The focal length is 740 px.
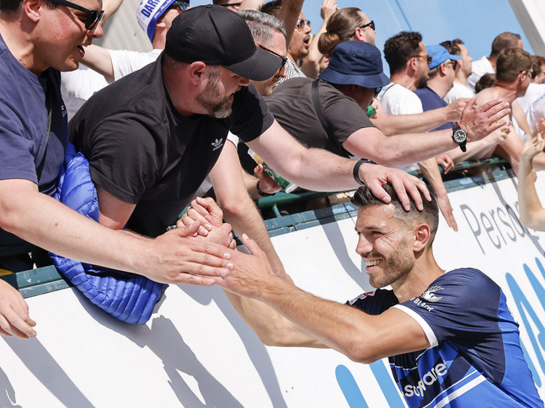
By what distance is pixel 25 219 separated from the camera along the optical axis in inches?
84.8

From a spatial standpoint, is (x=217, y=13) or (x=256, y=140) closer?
(x=217, y=13)

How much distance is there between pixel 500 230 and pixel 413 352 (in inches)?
135

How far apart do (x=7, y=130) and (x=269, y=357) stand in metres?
1.59

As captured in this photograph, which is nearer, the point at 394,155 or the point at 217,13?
the point at 217,13

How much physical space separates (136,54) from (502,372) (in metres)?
2.87

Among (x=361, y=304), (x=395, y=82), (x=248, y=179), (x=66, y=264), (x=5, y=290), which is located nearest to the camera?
(x=5, y=290)

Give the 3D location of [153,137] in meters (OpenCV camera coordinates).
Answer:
(-0.43, -0.24, 2.72)

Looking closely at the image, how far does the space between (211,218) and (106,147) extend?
0.54m

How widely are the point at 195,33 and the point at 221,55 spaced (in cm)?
13

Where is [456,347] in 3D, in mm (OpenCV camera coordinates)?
(679, 533, 2706)

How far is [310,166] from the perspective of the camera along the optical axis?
348 cm

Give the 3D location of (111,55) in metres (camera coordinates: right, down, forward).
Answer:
(-0.94, -0.88, 4.41)

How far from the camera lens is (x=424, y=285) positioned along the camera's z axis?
3013 millimetres

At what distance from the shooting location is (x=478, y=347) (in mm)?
2715

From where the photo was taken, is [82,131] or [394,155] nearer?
[82,131]

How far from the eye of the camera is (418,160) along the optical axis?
3.68m

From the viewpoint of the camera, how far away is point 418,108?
5.50 metres

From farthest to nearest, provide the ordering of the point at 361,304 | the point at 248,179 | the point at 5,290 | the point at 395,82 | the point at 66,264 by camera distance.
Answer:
the point at 395,82 → the point at 248,179 → the point at 361,304 → the point at 66,264 → the point at 5,290

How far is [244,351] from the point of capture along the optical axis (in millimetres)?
3199

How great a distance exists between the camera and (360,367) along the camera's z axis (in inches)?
145

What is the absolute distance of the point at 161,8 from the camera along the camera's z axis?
4.57 meters

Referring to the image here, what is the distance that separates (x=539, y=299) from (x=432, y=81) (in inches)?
84.7
